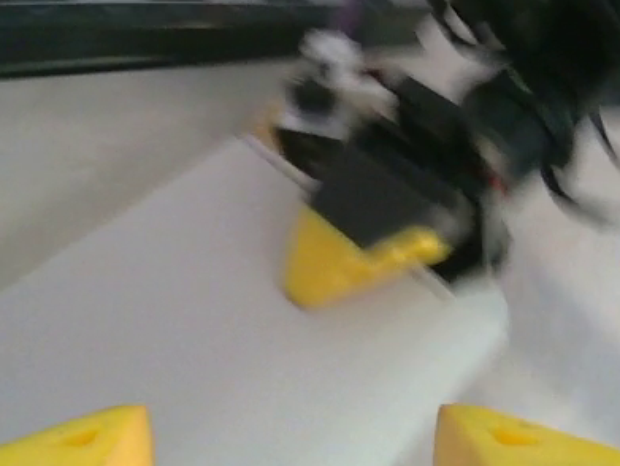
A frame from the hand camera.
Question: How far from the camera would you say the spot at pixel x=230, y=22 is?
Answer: The spot at pixel x=230, y=22 sits about 0.378 m away.

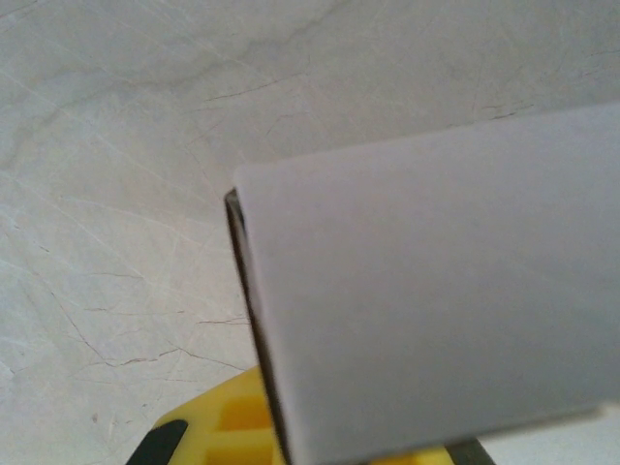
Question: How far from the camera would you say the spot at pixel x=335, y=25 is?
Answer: The spot at pixel x=335, y=25 sits about 0.155 m away.

